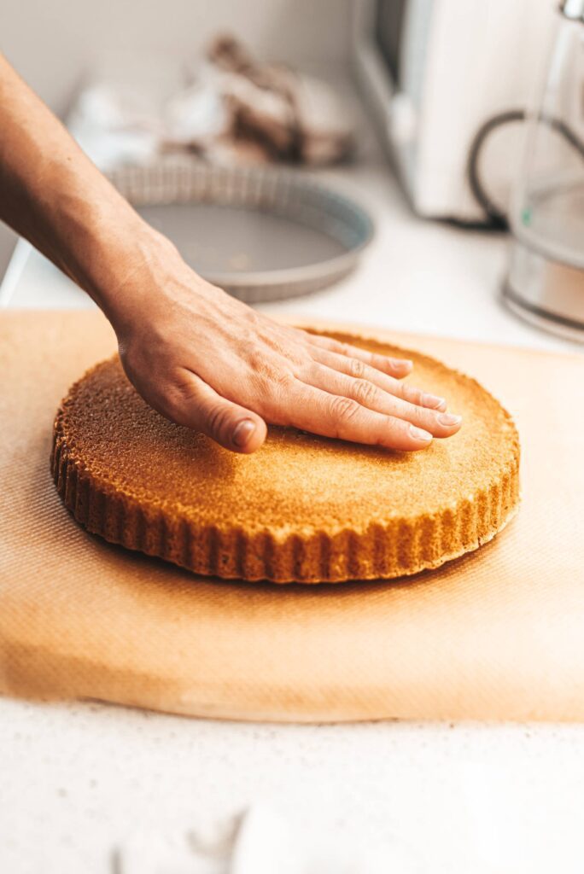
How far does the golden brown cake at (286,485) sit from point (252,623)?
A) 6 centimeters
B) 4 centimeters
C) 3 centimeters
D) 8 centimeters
D
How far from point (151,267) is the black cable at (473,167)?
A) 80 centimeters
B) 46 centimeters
B
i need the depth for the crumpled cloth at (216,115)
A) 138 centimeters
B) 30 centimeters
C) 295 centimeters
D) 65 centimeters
A
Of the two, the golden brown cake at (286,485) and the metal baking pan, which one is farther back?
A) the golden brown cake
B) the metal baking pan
B
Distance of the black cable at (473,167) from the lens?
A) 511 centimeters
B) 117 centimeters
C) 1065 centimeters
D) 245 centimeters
B
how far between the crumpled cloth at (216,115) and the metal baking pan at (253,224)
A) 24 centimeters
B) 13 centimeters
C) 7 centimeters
A
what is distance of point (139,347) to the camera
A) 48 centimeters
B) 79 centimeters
B
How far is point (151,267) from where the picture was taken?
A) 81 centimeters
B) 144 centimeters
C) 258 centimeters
A
